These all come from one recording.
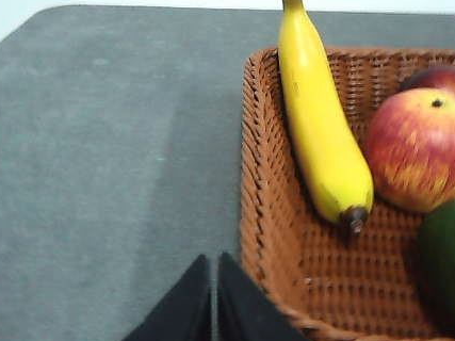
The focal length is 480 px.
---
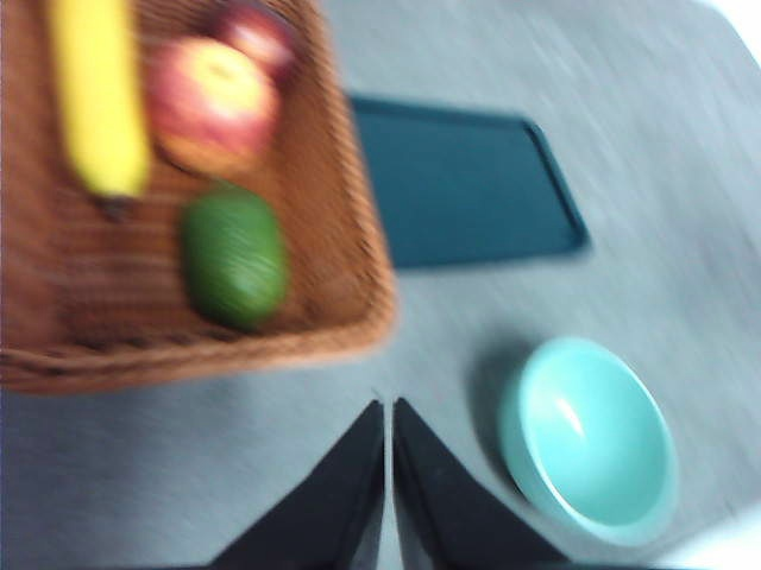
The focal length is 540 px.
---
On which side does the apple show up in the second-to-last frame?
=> right
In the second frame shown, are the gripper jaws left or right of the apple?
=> right
